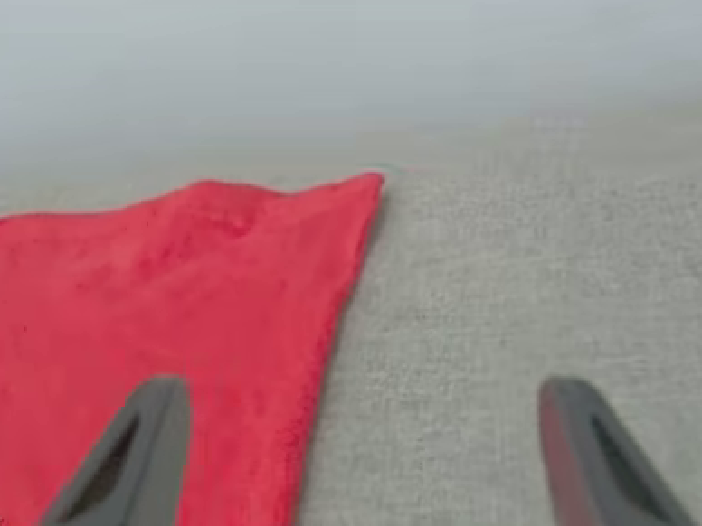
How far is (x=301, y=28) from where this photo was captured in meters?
0.525

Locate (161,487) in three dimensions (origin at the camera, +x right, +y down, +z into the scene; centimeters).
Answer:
(-1.9, 2.3, 8.9)

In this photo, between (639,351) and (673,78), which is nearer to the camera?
(639,351)

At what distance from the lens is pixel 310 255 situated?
0.310 metres

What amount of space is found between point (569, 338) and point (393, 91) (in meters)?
0.314

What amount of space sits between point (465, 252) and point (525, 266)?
0.022 m

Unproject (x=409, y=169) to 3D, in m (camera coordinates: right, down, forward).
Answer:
(0.022, -0.036, 0.345)

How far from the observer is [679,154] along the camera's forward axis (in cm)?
31.6

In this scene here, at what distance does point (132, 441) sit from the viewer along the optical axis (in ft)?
0.297

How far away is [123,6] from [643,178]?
34.1 cm

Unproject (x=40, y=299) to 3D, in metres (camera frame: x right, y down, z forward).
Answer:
(-0.116, 0.014, 0.330)

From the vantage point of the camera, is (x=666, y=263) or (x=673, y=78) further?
(x=673, y=78)

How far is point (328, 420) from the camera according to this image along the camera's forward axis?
0.257m

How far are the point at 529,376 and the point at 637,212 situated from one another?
0.078m

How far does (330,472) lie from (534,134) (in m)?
0.168

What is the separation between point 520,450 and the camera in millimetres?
236

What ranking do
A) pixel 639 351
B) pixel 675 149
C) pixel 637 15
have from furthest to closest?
1. pixel 637 15
2. pixel 675 149
3. pixel 639 351

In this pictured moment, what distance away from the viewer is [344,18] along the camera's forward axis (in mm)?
518

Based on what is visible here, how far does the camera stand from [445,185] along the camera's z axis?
13.08 inches

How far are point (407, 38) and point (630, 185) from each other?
0.245m

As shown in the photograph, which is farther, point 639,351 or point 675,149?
point 675,149

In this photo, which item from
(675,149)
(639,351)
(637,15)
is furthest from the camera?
(637,15)

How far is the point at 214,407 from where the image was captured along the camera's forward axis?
26.7 centimetres
